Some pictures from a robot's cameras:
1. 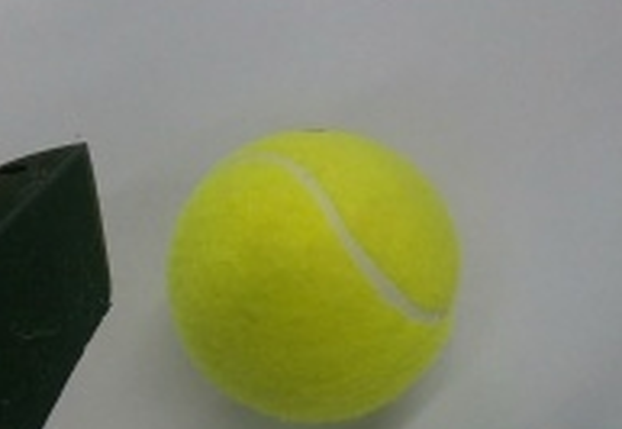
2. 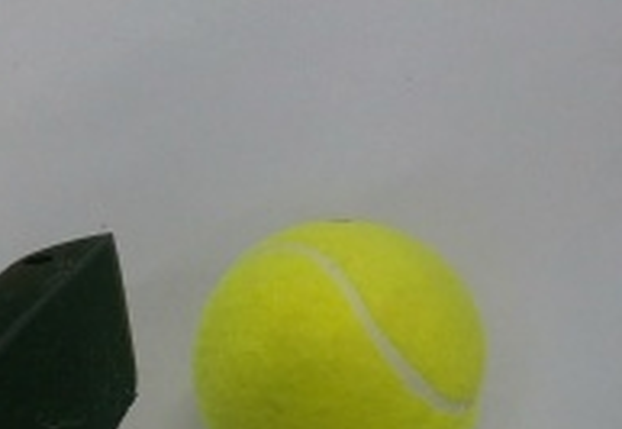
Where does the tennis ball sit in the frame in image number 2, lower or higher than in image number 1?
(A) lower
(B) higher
A
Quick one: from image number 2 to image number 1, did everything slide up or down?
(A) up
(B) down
A
